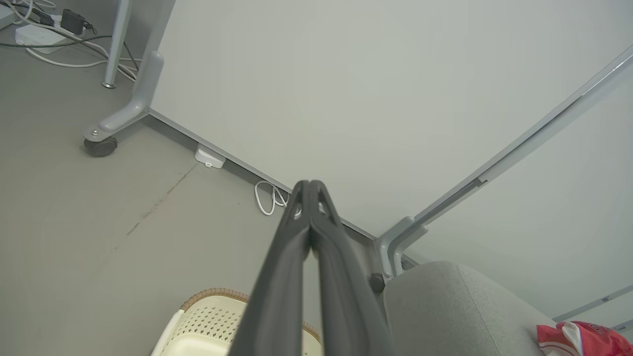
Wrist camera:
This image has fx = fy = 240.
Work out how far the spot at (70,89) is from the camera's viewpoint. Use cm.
68.0
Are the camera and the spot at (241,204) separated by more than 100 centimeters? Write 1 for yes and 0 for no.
0
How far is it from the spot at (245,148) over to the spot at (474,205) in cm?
83.6
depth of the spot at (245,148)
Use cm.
78.0
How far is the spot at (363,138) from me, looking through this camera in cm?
74.6
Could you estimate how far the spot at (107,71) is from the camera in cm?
76.4
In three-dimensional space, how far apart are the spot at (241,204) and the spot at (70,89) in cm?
61.2
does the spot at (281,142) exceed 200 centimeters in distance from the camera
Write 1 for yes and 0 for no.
0
